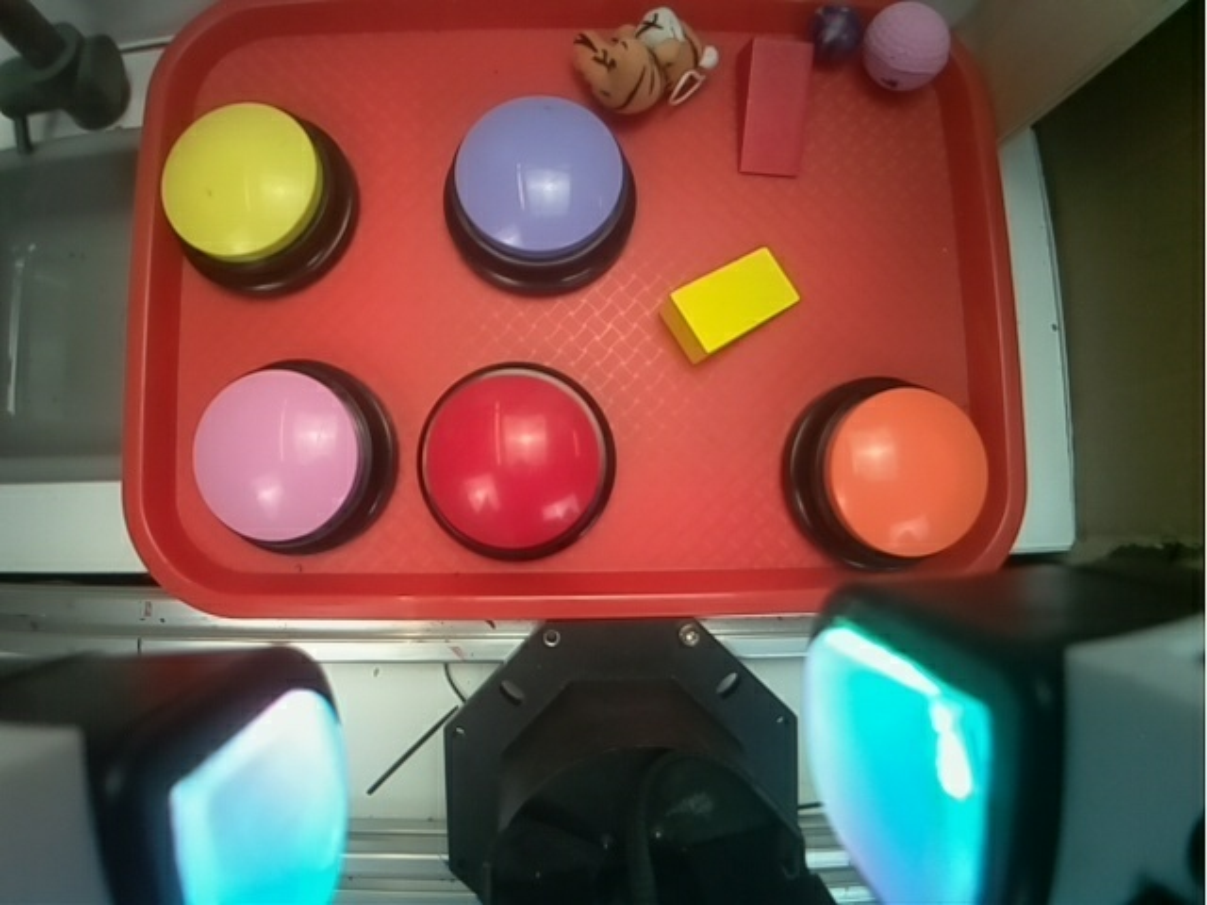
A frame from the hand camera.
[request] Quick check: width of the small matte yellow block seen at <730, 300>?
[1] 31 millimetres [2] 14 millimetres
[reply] [1] 31 millimetres
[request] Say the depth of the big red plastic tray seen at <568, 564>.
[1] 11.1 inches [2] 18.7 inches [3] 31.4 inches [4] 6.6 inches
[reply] [1] 11.1 inches
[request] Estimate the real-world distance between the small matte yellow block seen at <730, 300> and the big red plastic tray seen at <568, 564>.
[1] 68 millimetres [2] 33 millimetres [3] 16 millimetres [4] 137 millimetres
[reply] [4] 137 millimetres
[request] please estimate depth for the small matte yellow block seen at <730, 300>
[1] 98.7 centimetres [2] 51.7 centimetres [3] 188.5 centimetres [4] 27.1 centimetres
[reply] [4] 27.1 centimetres
